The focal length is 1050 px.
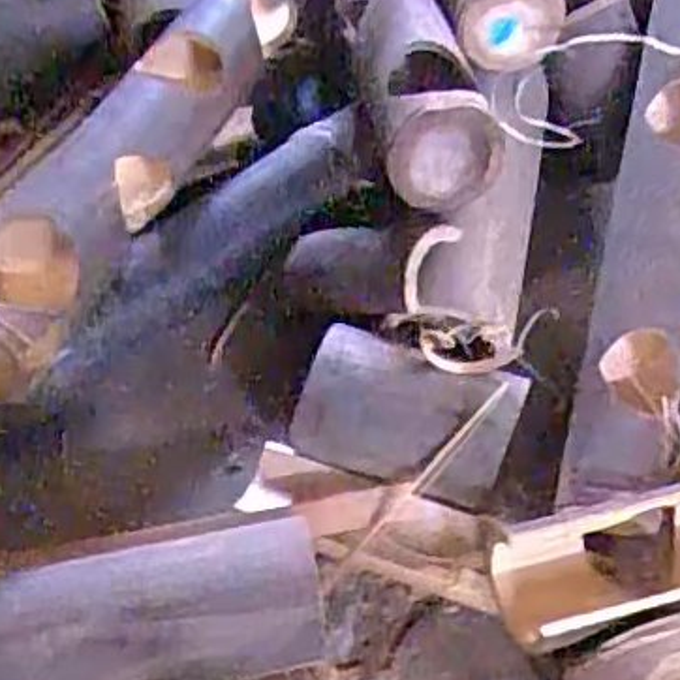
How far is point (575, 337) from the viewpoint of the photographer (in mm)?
640

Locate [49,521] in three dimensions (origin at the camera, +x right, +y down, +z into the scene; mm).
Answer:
(-176, 111, 657)

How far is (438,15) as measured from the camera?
73.9 cm

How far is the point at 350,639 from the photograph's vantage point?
608mm

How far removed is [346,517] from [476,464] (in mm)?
83

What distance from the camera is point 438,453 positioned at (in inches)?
24.27

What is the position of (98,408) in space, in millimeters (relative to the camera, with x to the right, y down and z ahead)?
(-147, 42, 657)

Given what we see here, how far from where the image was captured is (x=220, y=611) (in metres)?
0.537

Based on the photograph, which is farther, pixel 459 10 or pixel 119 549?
pixel 459 10

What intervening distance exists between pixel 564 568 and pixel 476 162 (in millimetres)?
254

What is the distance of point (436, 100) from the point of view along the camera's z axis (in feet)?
2.094

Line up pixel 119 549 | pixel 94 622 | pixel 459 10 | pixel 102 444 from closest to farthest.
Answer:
pixel 94 622 → pixel 119 549 → pixel 102 444 → pixel 459 10

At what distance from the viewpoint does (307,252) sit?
0.717m

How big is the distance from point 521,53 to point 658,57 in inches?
4.12

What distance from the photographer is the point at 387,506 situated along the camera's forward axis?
2.055 ft

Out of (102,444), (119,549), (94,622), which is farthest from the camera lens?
(102,444)

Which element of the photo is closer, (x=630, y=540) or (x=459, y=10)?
(x=630, y=540)

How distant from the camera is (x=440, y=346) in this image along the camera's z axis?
62.4 centimetres

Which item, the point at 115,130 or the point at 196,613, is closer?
the point at 196,613

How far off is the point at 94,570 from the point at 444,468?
0.203 meters

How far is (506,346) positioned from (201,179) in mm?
259

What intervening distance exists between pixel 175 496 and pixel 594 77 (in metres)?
0.399

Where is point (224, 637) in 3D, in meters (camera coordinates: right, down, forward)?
(-0.058, 0.151, 0.539)
